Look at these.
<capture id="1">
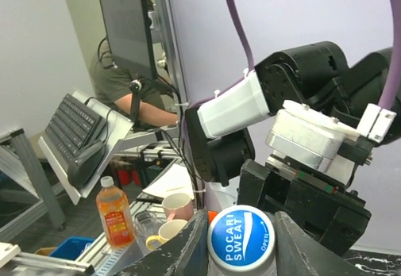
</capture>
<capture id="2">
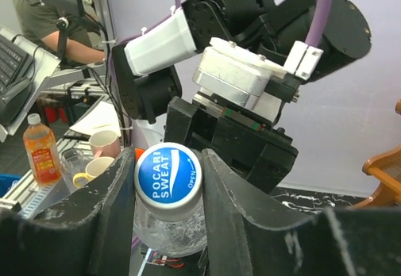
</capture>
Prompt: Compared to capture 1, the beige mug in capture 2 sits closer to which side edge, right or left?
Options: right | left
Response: left

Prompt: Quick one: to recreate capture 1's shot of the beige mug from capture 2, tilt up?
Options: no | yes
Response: yes

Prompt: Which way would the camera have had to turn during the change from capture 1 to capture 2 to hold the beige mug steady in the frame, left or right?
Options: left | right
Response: left

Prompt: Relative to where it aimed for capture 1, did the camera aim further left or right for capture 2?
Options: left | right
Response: right

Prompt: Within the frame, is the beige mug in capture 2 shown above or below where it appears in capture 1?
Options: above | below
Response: above

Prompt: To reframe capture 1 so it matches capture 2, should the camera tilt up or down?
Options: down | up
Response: down

